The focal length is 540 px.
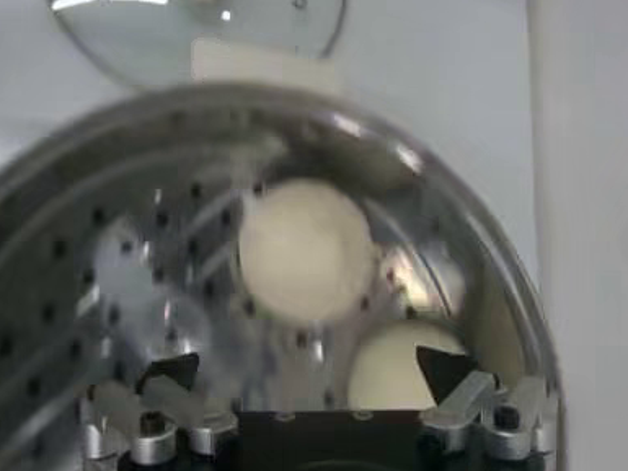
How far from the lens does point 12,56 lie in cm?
42.6

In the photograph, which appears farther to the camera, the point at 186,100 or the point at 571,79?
the point at 571,79

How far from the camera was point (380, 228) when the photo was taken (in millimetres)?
315

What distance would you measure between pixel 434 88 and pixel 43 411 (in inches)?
17.65

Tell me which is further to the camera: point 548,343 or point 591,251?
point 591,251

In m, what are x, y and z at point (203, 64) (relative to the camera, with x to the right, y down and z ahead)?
(-0.055, -0.084, 0.261)

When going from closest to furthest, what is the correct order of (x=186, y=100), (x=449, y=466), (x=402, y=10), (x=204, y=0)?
(x=449, y=466) < (x=186, y=100) < (x=204, y=0) < (x=402, y=10)

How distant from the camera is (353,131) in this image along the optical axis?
0.26 metres

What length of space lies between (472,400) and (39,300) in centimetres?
20.8

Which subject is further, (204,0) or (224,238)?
(204,0)

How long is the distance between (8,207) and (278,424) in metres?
0.15

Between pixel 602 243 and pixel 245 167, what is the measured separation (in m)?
0.35

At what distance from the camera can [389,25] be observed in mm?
540

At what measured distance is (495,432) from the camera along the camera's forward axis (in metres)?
0.15

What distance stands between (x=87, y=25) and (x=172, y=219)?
256 mm

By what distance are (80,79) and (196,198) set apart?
22.1cm

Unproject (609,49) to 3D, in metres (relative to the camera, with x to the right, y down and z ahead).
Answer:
(0.274, -0.173, 0.511)

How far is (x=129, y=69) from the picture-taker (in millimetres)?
448

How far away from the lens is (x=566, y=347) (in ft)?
1.67

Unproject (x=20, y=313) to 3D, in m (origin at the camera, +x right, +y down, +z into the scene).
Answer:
(-0.145, 0.038, 0.256)

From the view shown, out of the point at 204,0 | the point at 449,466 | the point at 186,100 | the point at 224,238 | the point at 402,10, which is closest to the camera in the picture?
the point at 449,466

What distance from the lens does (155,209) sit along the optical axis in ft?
0.95

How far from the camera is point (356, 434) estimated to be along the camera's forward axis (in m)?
0.15
